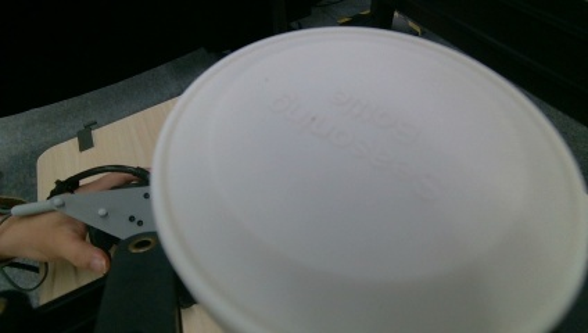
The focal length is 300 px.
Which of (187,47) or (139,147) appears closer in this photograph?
(139,147)

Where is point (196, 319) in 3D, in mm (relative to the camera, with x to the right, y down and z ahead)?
(-98, 155, 303)

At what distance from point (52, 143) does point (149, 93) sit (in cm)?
44.8

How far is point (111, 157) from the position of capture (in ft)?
1.423

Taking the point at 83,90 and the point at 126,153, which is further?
the point at 83,90

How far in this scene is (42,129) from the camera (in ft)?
4.327

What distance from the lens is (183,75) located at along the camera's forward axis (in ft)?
4.800

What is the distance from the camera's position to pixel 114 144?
1.467ft

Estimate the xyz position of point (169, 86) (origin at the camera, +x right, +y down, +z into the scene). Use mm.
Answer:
(-586, -377, 1424)

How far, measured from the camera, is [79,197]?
243 mm

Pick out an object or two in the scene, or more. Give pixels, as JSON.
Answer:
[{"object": "lid", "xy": [375, 172]}]

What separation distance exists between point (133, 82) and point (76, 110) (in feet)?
0.914

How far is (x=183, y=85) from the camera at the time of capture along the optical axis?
1423 millimetres

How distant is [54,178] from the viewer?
1.375 feet

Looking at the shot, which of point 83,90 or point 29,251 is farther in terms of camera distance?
point 83,90

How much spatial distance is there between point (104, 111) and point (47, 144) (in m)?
0.260

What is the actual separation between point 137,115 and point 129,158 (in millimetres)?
86

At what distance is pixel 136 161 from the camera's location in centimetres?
42.6
